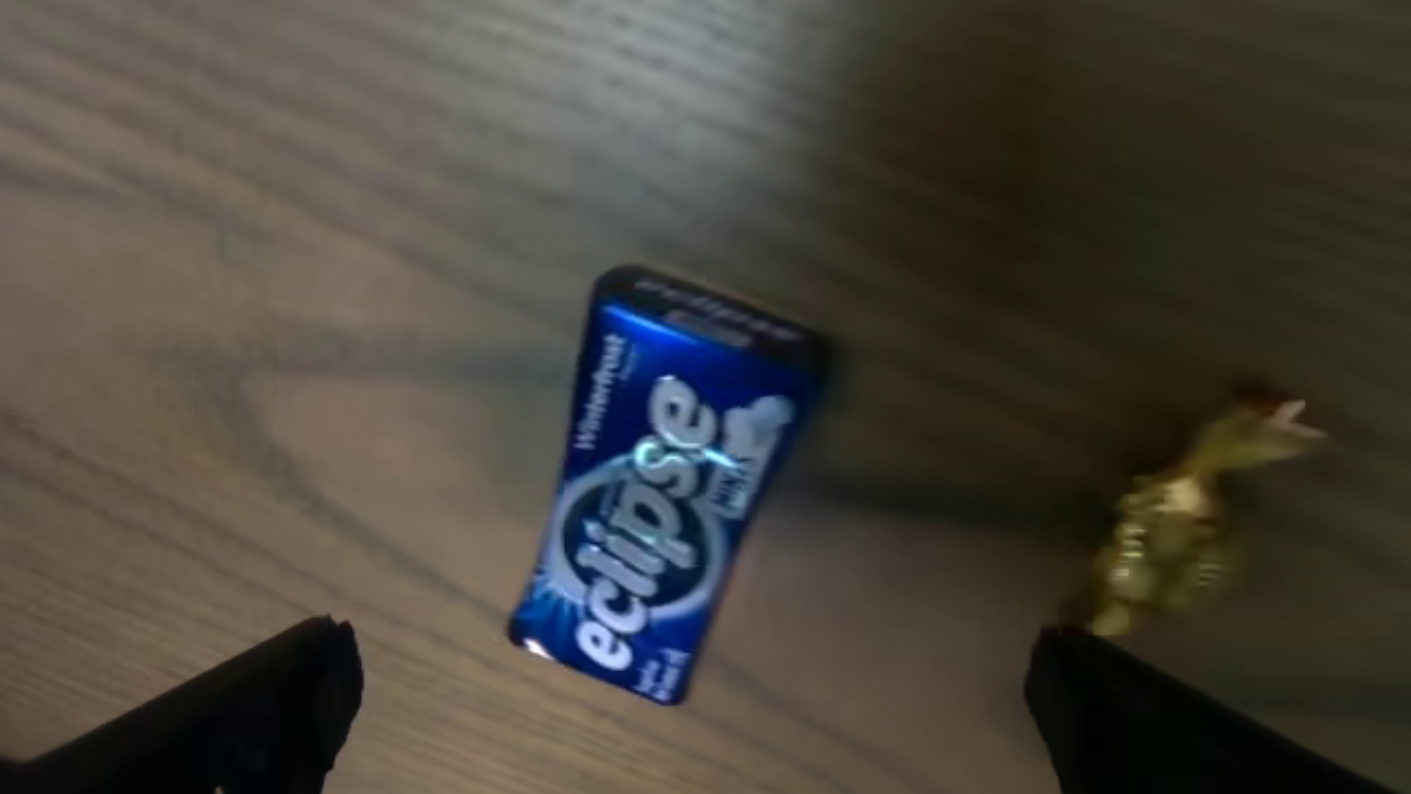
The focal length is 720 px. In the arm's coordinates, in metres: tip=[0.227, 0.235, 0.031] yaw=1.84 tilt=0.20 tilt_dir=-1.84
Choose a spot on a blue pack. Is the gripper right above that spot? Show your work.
Blue pack: pixel (697, 384)
Going straight down, the gripper lands at: (731, 529)
Gap right in the picture ≈ -0.006 m
Gap up in the picture ≈ 0.026 m
Picture right, in the arm's axes = (cos(yaw), sin(yaw)) = (cos(1.84), sin(1.84)) = (-0.266, 0.964)
Picture up, in the arm's axes = (-sin(yaw), cos(yaw)) = (-0.964, -0.266)
Move = gap right × picture right + gap up × picture up = -0.006 × (-0.266, 0.964) + 0.026 × (-0.964, -0.266) = (-0.023, -0.013) m
Target = tip + move = (0.227, 0.235) + (-0.023, -0.013) = (0.204, 0.222) m
Distance to move = √((-0.023)² + (-0.013)²) = 0.026 m
Lined up (within 0.02 m)? 0.026 ≥ 0.02, so no
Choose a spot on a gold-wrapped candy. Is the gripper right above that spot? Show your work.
Gold-wrapped candy: pixel (1169, 559)
Going straight down, the gripper lands at: (731, 529)
Gap right in the picture ≈ 0.072 m
Gap up in the picture ≈ -0.002 m
Picture right, in the arm's axes = (cos(yaw), sin(yaw)) = (cos(1.84), sin(1.84)) = (-0.266, 0.964)
Picture up, in the arm's axes = (-sin(yaw), cos(yaw)) = (-0.964, -0.266)
Move = gap right × picture right + gap up × picture up = 0.072 × (-0.266, 0.964) + (-0.002) × (-0.964, -0.266) = (-0.017, 0.070) m
Target = tip + move = (0.227, 0.235) + (-0.017, 0.070) = (0.210, 0.305) m
Distance to move = √((-0.017)² + 0.070²) = 0.072 m
Lined up (within 0.02 m)? 0.072 ≥ 0.02, so no
